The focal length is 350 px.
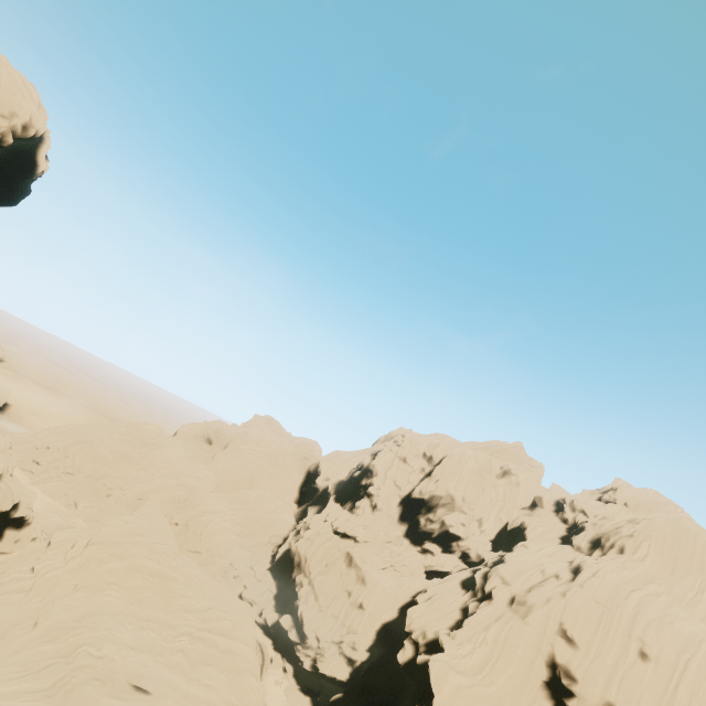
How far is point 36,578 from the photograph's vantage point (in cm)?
3359

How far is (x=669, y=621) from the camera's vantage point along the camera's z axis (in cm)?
3266

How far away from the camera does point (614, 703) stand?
96.1 ft

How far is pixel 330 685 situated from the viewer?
157ft

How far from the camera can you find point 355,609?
48625 mm

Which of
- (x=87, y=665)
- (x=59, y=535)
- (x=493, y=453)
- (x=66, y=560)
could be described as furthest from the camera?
(x=493, y=453)

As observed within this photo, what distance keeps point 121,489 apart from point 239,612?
35.6 metres

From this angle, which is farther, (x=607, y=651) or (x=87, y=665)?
(x=607, y=651)

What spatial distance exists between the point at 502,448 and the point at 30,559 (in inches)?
2956

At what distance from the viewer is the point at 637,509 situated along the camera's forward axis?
189 feet

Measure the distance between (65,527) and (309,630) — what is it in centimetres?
3938

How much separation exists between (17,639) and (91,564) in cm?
660

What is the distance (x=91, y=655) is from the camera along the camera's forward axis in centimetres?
2709

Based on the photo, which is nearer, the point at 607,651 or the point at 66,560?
the point at 607,651

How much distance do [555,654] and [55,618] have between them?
44.3 m

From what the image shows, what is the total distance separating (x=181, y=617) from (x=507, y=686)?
31798 mm

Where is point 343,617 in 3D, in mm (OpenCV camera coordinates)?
(-1297, 36533, 48812)

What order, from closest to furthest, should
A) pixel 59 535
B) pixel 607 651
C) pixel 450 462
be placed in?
pixel 607 651 < pixel 59 535 < pixel 450 462

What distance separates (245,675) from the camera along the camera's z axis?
3484cm

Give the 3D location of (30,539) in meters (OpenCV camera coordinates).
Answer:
(-40.68, 23.57, 44.50)

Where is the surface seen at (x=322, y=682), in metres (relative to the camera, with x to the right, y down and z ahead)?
(-4.31, 46.79, 50.16)

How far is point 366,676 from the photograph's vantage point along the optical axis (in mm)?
41938

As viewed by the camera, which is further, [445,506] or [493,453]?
[493,453]
